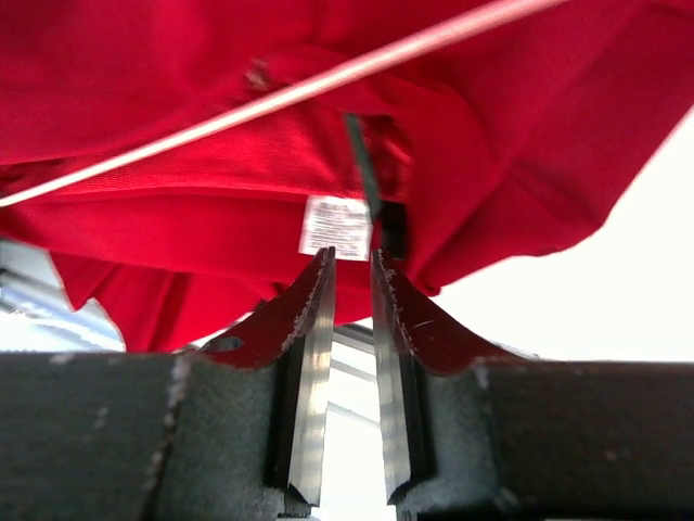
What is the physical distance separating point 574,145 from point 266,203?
13.1 centimetres

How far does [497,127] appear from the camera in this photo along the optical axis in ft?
0.525

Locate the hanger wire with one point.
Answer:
[326, 81]

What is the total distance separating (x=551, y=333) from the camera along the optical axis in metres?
0.209

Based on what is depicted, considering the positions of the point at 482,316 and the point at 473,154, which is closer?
the point at 473,154

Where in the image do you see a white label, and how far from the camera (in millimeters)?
(337, 227), 184 millimeters

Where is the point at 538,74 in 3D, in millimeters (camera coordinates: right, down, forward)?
(68, -69, 153)

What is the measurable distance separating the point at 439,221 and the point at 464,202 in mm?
12

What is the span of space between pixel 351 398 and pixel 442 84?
16.8 centimetres

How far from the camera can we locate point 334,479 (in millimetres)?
247

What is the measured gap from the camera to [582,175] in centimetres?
16.6

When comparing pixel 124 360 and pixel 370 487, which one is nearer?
pixel 124 360

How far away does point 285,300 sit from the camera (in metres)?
0.103

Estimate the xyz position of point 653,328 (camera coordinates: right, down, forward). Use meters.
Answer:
(0.139, 0.029, 0.193)

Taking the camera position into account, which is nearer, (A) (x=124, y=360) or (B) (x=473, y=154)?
(A) (x=124, y=360)

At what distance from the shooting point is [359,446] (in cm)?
24.1

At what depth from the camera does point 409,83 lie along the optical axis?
6.32 inches

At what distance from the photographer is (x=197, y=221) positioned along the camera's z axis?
0.200 m

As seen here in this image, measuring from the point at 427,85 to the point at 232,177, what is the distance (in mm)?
90
